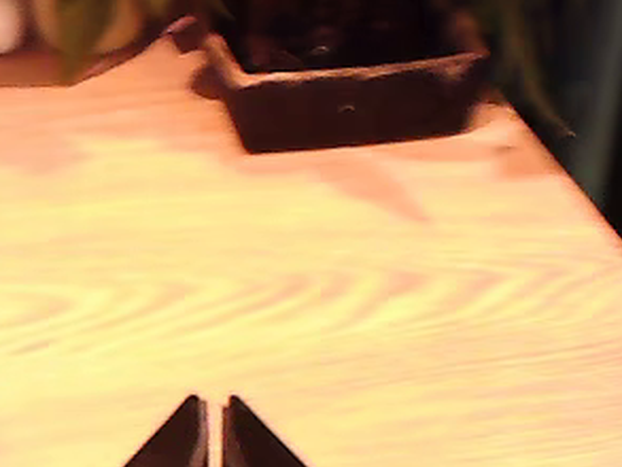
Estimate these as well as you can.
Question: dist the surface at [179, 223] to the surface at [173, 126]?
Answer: around 0.086 meters

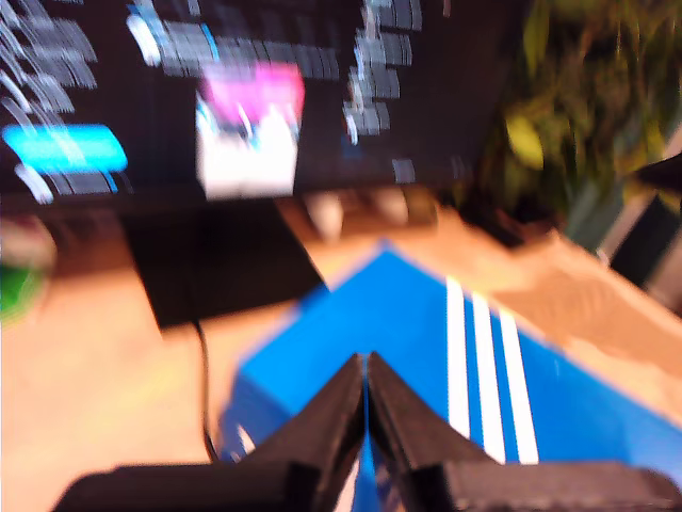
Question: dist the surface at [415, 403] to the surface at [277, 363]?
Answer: around 0.228 meters

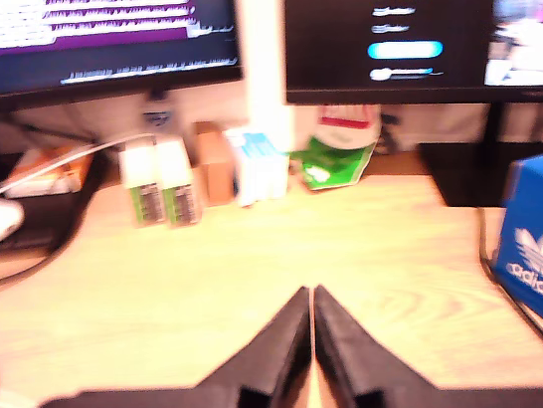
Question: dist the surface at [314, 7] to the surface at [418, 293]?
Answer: around 0.297 meters

